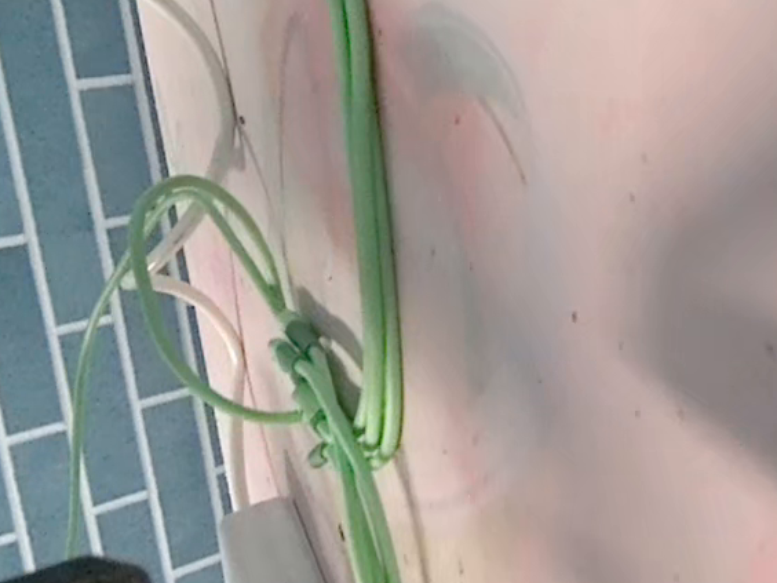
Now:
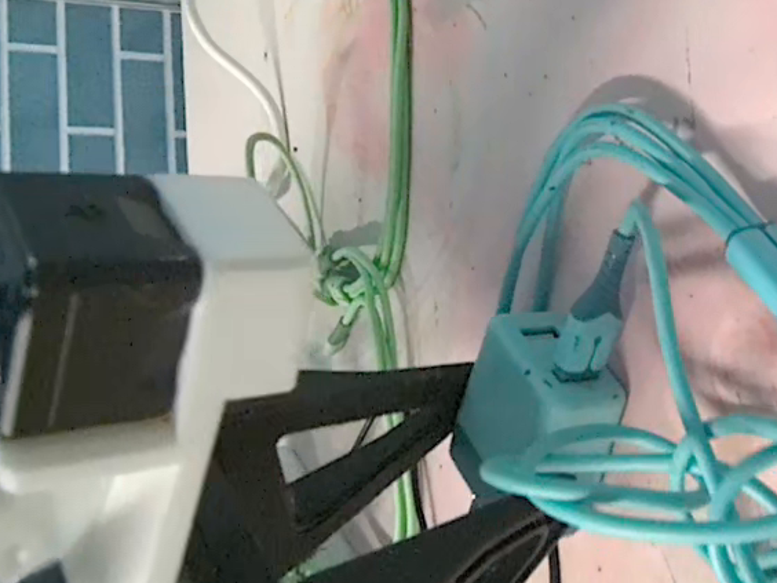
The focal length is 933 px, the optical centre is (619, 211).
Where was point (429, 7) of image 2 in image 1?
[405, 43]
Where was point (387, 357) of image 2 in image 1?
out of view
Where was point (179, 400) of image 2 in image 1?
out of view
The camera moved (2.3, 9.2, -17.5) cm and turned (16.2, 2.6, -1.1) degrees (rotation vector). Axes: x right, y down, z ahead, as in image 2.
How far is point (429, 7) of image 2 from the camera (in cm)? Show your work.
Same point in image 1: (405, 43)
Lens distortion: small, but non-square pixels can throw off triangulation
Estimated depth ≈ 35.5 cm
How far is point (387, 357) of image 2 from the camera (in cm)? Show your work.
Same point in image 1: out of view, so can't triangulate
Estimated depth ≈ 37.6 cm
